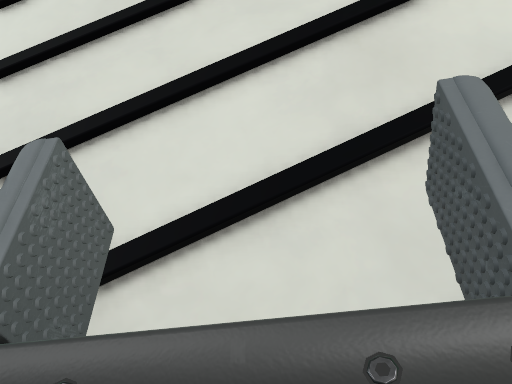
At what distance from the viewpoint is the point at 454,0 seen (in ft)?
1.76

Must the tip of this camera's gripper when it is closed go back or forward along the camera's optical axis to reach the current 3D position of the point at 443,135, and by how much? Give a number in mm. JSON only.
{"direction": "back", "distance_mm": 21}

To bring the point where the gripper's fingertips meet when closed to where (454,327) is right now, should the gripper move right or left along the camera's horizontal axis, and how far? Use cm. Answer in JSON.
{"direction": "right", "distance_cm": 2.7}

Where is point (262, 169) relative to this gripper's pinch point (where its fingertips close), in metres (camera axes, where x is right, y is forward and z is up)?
(0.007, 0.314, 0.013)

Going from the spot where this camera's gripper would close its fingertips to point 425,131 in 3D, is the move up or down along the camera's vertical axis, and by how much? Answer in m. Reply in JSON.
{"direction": "up", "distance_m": 0.046}

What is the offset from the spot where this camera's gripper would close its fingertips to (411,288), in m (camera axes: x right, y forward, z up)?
(0.116, 0.222, -0.079)

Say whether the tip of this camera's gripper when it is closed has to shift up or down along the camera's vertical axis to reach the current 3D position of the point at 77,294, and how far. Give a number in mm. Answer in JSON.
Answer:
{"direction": "down", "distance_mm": 34}

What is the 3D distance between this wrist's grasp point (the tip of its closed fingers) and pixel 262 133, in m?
0.34

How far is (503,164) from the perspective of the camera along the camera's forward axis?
89 millimetres

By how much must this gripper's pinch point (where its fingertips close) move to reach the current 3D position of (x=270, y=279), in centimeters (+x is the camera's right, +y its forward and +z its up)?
(1.2, 24.8, -7.7)

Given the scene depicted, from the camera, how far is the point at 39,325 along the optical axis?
104mm

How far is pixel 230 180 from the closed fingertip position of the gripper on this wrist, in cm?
31.4

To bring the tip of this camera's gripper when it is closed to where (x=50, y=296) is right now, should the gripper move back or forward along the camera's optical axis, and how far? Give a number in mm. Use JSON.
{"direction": "back", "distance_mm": 22}

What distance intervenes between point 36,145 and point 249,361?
8.6 cm

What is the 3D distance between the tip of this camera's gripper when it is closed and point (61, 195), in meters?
0.05

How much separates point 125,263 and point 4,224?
30.3 cm

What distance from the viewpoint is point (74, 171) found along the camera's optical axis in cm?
12.8

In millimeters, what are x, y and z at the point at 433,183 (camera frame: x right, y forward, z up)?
(47, 125, 2)

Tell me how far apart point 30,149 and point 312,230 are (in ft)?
0.98

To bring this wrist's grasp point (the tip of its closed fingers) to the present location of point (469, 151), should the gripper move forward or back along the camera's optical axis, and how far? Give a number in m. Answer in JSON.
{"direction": "back", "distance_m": 0.036}
